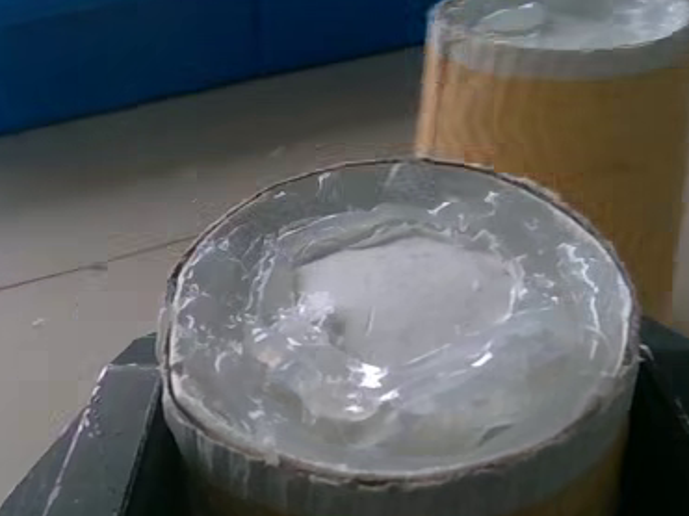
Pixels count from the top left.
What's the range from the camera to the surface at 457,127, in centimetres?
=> 15.9 cm
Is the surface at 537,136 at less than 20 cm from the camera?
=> yes
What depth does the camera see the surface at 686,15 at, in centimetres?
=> 14.6 cm
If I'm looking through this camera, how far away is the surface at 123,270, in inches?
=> 9.8 in
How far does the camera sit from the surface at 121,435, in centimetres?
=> 6.8 cm
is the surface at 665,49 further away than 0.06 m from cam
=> yes
